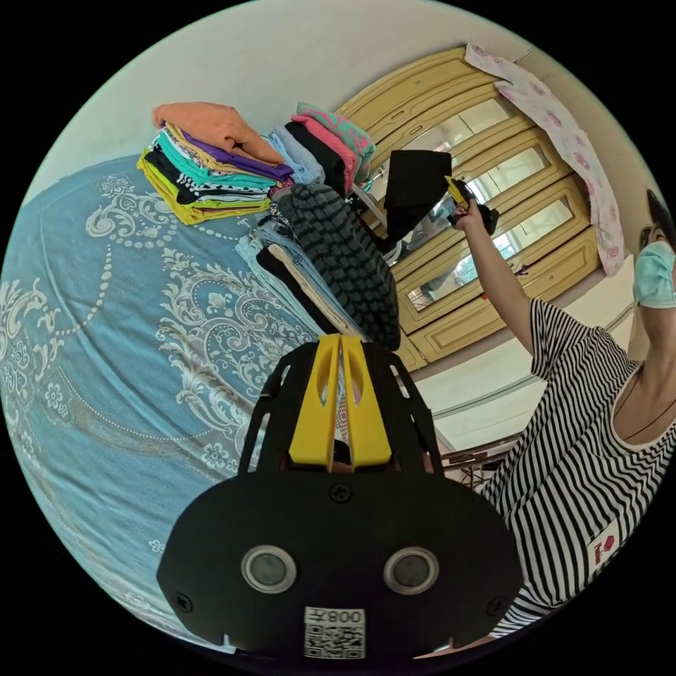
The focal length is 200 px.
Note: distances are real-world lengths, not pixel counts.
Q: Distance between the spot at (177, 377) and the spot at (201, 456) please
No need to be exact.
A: 0.15 meters.
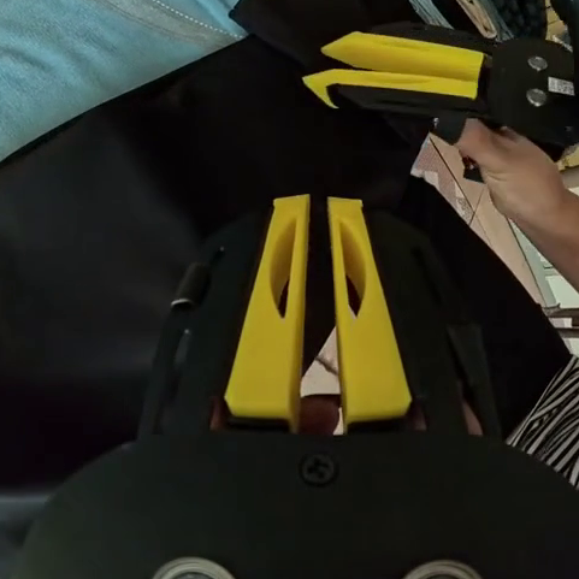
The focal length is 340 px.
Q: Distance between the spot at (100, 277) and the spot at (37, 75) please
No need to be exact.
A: 0.17 meters.
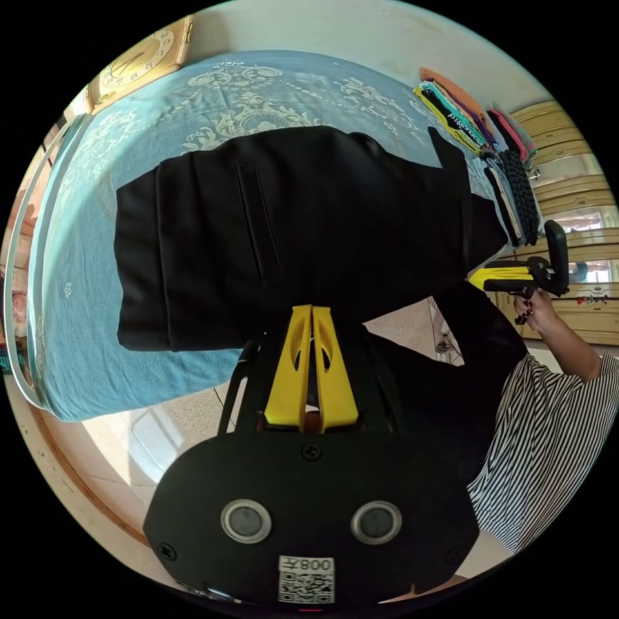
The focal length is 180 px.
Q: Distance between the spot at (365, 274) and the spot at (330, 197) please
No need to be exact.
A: 0.12 meters.
